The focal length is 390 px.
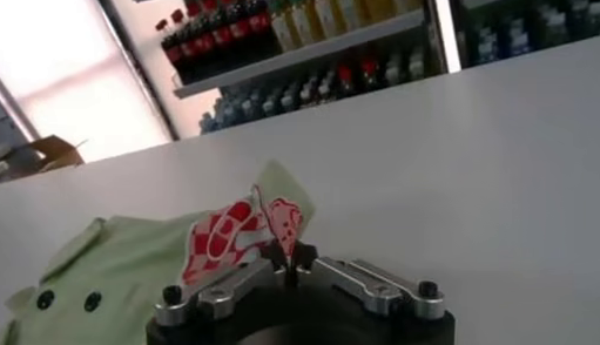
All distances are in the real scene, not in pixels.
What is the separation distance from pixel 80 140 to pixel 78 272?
2654 millimetres

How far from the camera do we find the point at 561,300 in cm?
18.3

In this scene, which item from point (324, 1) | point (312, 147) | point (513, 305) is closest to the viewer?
point (513, 305)

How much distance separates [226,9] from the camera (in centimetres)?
121.9

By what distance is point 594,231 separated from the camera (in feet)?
0.683

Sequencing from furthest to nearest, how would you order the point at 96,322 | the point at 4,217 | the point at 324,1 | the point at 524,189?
1. the point at 324,1
2. the point at 4,217
3. the point at 96,322
4. the point at 524,189

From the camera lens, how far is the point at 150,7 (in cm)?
194.4

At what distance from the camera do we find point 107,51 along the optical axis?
215.0cm

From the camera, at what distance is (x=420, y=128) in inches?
14.25

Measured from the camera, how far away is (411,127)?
1.213 feet

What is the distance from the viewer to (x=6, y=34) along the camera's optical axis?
230.3 cm

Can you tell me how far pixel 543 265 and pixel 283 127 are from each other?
336mm

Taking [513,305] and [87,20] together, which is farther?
[87,20]

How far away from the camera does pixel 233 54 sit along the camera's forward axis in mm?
1296

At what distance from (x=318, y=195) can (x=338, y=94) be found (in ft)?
3.238

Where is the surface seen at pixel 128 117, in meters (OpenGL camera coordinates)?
(-1.084, 0.345, -2.390)

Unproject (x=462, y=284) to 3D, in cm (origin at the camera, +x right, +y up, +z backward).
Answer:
(8.4, -5.8, -20.9)

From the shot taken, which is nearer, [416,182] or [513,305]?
[513,305]

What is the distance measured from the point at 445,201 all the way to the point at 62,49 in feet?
8.537

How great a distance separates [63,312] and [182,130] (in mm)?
2110

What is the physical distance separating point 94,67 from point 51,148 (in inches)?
31.76

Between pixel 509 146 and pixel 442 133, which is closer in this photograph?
pixel 509 146

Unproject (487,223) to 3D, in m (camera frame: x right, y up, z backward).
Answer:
(0.111, -0.030, -0.238)
